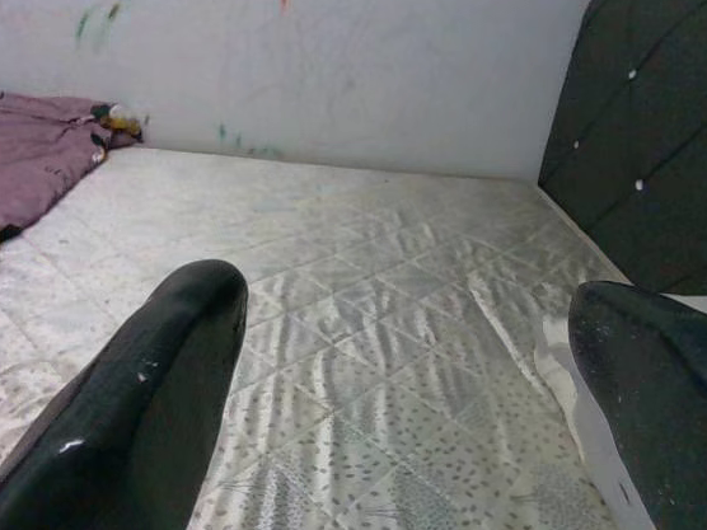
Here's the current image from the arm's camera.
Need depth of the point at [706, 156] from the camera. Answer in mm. Roughly 787 mm.
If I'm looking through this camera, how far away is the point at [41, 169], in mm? Roughly 1053 mm.
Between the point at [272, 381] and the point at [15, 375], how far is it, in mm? Roughly 291 mm.
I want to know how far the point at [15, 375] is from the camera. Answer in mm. Roughly 610 mm.
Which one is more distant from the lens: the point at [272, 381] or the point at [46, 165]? The point at [46, 165].
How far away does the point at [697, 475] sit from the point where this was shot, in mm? Roughly 66 mm.
